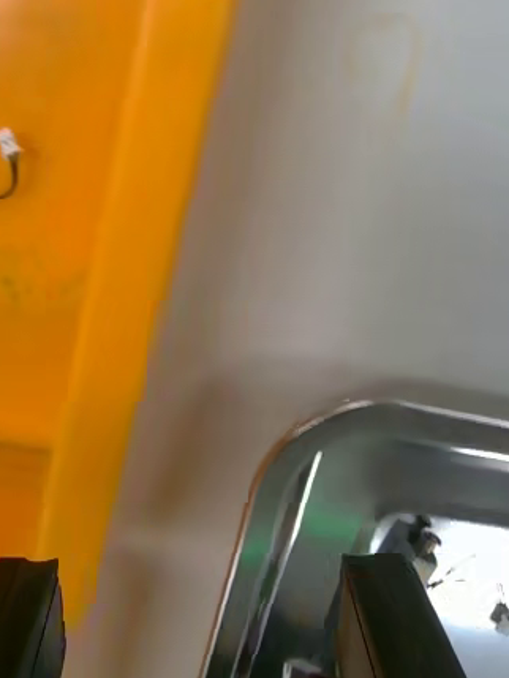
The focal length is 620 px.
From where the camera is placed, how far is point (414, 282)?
20.9cm

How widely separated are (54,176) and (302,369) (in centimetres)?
10.4

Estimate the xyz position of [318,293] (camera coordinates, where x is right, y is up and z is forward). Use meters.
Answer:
(0.021, 0.015, 0.207)

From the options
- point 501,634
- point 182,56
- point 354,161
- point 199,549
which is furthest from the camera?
point 501,634

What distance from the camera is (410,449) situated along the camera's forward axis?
0.765ft

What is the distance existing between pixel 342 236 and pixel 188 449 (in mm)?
93

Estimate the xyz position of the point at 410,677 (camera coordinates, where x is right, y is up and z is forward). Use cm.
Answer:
(1.9, -4.1, 8.1)

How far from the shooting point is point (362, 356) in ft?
0.716

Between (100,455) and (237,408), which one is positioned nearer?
(100,455)

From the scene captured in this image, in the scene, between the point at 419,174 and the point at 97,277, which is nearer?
the point at 97,277

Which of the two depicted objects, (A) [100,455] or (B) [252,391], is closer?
(A) [100,455]

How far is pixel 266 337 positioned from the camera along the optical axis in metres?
0.212

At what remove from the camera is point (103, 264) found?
5.06 inches

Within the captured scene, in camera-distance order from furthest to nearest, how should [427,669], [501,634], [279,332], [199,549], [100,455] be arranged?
[501,634] > [199,549] > [279,332] > [100,455] > [427,669]

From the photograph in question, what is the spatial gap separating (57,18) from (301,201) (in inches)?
3.51

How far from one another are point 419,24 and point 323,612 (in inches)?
8.60

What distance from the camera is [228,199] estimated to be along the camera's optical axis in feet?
0.628

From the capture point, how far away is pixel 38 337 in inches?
7.93

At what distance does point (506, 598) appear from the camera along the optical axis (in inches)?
10.52

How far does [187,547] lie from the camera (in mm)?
244

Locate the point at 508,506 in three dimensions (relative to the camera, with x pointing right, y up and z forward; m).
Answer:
(0.096, -0.063, 0.248)

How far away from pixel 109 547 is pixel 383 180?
16.7cm

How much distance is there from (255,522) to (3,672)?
128 millimetres
